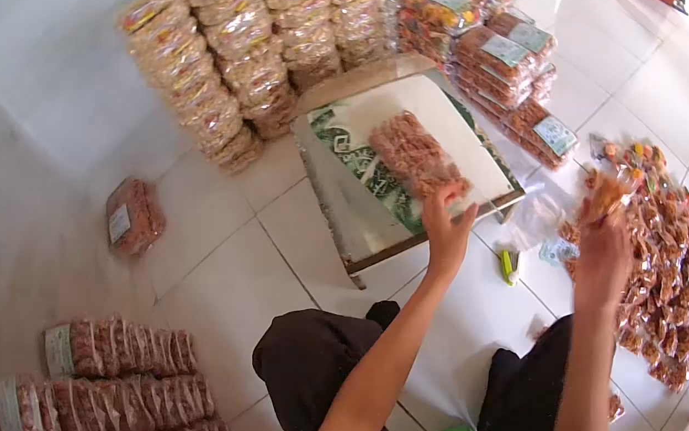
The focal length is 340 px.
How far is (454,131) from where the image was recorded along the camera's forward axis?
2.264 ft

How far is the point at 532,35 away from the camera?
0.72m

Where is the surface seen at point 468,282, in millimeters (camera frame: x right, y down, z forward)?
(280, 154, 728)

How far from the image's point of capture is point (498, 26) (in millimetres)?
792

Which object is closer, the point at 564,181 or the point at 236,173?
the point at 564,181

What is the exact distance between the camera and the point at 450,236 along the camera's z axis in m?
0.42

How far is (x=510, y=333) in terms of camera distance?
665 mm

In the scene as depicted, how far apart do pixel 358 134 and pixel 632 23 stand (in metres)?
1.63

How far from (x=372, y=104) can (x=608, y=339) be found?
0.66 meters

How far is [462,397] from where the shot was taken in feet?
2.08

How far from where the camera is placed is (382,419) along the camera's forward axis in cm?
31.5

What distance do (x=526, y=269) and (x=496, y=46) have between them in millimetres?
562

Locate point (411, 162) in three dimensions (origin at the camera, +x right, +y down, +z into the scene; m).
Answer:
(0.129, -0.103, 0.646)

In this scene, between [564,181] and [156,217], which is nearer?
[564,181]

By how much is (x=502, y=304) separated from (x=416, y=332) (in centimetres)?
43.0

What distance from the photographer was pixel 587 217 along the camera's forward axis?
304 millimetres

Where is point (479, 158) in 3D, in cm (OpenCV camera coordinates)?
(27.8, -12.0, 66.0)

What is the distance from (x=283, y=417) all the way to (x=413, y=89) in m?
0.71

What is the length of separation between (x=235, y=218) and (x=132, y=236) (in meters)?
0.36

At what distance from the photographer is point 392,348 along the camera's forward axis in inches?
13.64
